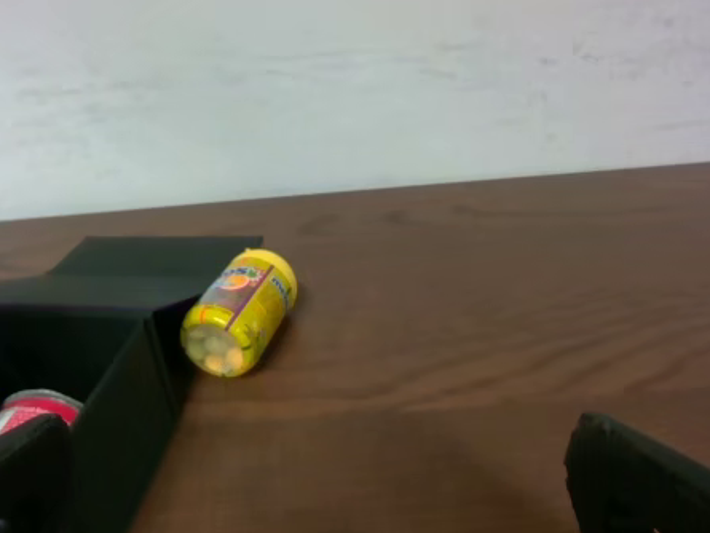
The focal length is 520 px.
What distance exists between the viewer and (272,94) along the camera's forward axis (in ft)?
1.88

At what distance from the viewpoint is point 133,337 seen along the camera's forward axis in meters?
0.27

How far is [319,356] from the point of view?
37.4 centimetres

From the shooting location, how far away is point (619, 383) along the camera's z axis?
0.34 metres

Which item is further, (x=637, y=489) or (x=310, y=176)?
(x=310, y=176)

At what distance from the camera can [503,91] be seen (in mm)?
595

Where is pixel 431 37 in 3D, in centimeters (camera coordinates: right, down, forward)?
(8.0, -24.4, 55.8)

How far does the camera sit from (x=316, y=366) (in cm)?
36.6

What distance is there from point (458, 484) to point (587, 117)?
49.4 centimetres

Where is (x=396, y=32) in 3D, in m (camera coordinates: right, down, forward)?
(0.043, -0.248, 0.552)

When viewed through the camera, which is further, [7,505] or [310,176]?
[310,176]

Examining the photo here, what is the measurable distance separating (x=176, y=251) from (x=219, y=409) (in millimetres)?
240

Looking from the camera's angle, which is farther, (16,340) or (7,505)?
(16,340)

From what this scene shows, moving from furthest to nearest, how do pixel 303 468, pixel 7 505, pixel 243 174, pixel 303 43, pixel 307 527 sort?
pixel 243 174 → pixel 303 43 → pixel 303 468 → pixel 307 527 → pixel 7 505

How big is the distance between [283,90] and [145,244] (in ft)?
0.75

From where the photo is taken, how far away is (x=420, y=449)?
30.1 cm

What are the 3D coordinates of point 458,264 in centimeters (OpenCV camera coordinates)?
(9.3, -0.2, 48.0)

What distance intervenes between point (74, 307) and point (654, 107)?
641 mm

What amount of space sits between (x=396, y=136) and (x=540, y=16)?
19.1cm

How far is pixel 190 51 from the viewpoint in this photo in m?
0.54

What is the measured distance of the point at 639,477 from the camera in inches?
3.04

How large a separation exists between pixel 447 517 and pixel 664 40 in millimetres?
566

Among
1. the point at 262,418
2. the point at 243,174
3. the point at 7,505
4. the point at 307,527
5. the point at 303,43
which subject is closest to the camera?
the point at 7,505
